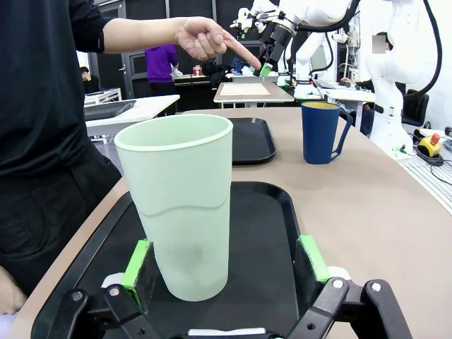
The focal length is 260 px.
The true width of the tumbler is 7.2 cm.
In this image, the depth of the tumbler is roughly 17.2 cm.
